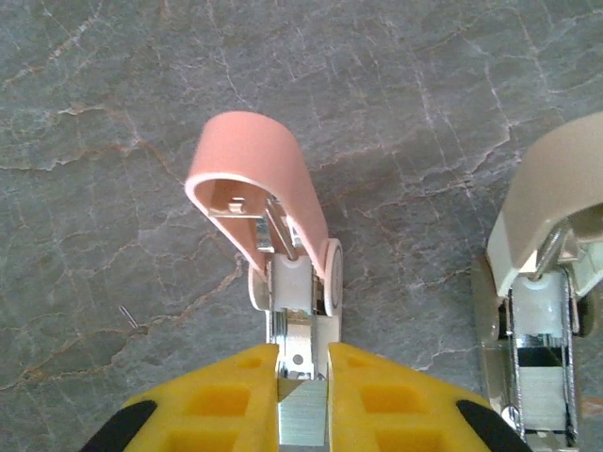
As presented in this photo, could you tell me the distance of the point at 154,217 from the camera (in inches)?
6.04

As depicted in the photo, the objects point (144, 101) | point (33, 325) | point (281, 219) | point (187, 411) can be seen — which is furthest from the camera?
point (33, 325)

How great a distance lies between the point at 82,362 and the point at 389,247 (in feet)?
0.490

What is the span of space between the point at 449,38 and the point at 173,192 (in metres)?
0.117

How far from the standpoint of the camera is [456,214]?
126 mm

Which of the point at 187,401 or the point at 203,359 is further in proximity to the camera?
the point at 203,359

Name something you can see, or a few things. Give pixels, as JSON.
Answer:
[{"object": "pink stapler", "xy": [268, 202]}]

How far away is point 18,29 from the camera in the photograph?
16.1 centimetres

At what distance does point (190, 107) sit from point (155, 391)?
11.0 cm

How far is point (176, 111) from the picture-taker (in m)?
0.147

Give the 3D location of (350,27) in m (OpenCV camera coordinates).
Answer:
(0.016, -0.068, 0.128)

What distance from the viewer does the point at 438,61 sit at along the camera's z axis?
0.123 metres

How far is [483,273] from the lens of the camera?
106mm

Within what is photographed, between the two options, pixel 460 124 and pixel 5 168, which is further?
pixel 5 168

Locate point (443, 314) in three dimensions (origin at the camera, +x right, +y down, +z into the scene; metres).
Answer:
(0.049, 0.033, 0.130)

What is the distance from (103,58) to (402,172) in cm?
13.1

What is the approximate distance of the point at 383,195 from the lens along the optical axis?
0.429 ft

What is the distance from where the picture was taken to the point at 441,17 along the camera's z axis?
0.398ft
